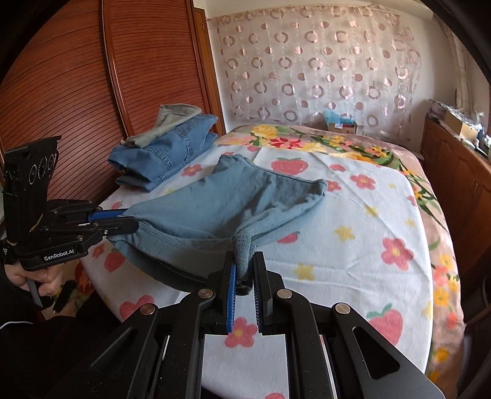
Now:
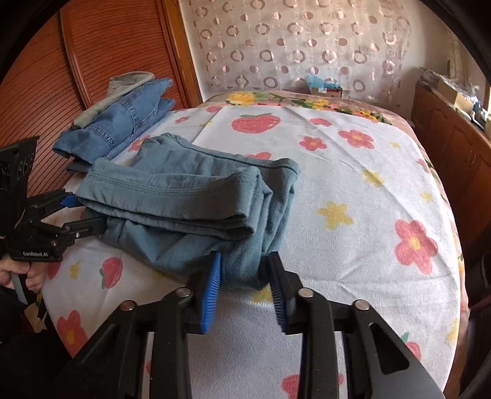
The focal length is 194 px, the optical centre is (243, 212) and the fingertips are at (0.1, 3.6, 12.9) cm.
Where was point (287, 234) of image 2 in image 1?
[316, 244]
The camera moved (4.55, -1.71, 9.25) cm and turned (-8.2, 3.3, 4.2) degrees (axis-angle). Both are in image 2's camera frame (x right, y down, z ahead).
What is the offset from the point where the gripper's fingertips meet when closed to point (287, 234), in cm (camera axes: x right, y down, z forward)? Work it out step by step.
Same point in image 1: (316, 244)
Lens distortion: too large to triangulate
Depth by eye: about 14.3 cm
Right of the camera: about 3.4 cm
Down from the camera: about 1.6 cm
Offset = (right, down, depth) - fingertips = (3.4, 1.6, 14.3) - (0.1, 3.6, 12.9) = (3.3, -2.0, 1.4) cm
Would closing now pinch that exact spot? no
